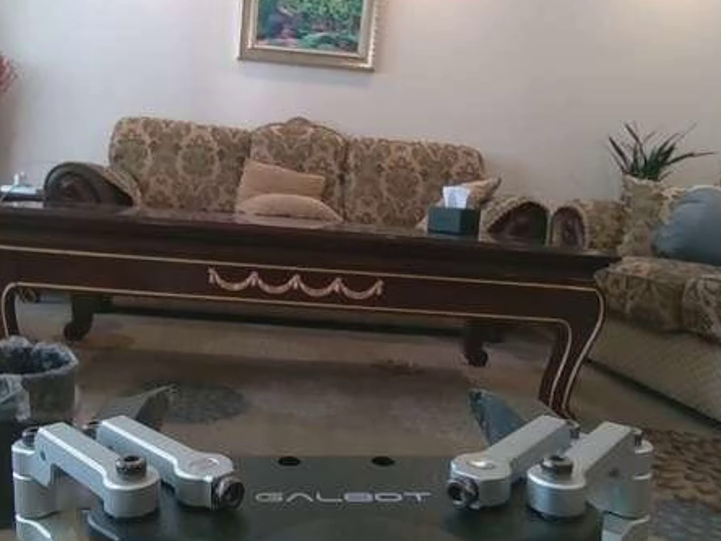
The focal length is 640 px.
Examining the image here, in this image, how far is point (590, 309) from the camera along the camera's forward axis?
1.807 m

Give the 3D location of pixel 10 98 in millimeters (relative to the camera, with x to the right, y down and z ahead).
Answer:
(-2032, -1003, 3462)

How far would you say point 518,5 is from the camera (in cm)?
385.1

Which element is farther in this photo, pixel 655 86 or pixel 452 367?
pixel 655 86

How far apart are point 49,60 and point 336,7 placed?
170.3 cm

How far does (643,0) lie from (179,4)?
2772 mm

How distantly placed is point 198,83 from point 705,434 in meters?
2.994

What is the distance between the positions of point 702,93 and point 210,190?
3039 millimetres

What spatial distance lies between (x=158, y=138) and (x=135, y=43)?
0.675m

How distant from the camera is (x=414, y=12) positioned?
376.2 centimetres

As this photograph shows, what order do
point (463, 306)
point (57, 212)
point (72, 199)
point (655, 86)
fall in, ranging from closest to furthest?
point (57, 212), point (463, 306), point (72, 199), point (655, 86)

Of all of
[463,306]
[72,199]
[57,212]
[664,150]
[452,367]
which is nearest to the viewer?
[57,212]

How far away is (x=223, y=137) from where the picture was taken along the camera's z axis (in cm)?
341.0

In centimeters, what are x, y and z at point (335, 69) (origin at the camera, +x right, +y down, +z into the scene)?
(-15.3, -119.0, 373.0)

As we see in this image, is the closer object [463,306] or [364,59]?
[463,306]

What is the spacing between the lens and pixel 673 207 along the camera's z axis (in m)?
2.604

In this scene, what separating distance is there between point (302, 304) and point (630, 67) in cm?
319.6

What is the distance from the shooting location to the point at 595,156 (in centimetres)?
400.7

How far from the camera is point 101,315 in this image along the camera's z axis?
2.721 meters

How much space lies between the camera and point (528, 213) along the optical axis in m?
2.986

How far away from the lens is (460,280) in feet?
5.699

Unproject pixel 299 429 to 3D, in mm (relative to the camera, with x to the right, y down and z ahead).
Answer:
(-159, 409, 1638)
